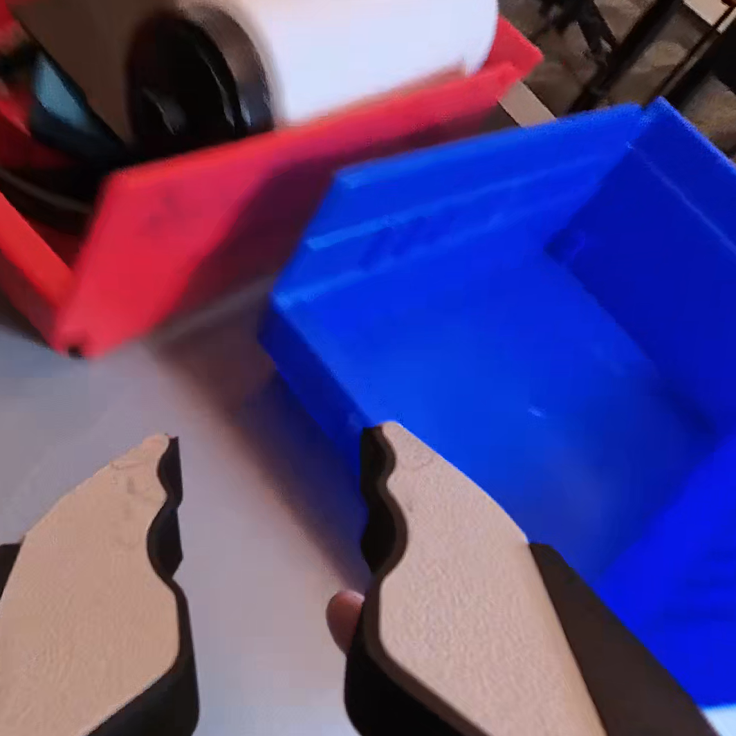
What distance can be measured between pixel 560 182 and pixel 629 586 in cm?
23.1

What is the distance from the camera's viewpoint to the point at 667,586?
0.258m

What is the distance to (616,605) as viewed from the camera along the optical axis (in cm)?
26.4

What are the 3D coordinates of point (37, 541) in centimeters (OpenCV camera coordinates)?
(-5.5, 2.9, 8.1)

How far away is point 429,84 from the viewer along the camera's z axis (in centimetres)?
31.7

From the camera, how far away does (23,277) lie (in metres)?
0.191

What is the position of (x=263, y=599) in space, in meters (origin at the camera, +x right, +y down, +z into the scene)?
(-0.043, 0.095, 0.209)

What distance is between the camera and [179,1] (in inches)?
8.74

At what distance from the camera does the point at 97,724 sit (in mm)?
53

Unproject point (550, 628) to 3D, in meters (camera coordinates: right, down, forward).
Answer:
(0.024, 0.036, 0.076)

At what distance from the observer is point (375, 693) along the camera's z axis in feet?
0.216

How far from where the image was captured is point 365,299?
0.299 m

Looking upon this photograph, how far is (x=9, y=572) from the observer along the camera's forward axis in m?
0.074
